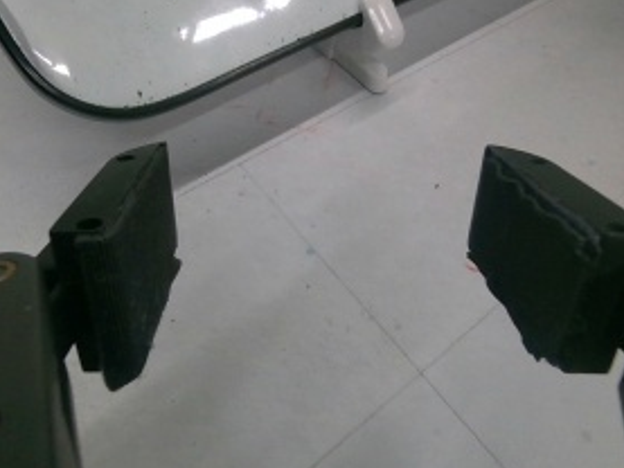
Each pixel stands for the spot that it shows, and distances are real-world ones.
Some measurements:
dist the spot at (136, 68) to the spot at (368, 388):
11.3 cm
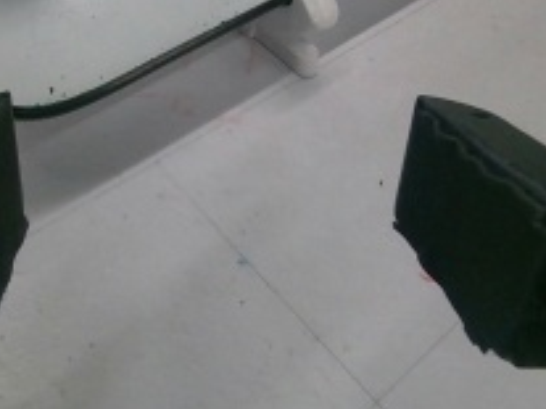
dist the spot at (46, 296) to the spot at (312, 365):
7.2 cm
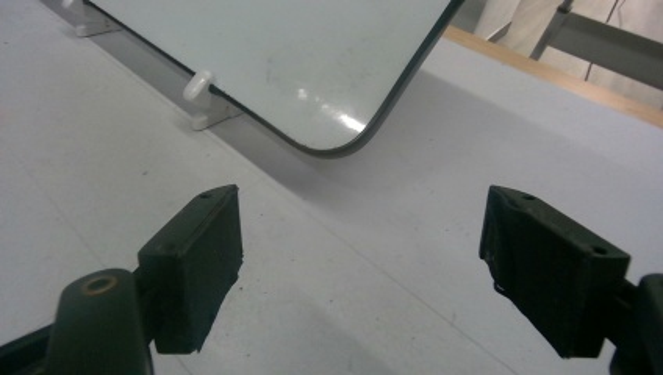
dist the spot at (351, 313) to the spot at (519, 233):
9.9 cm
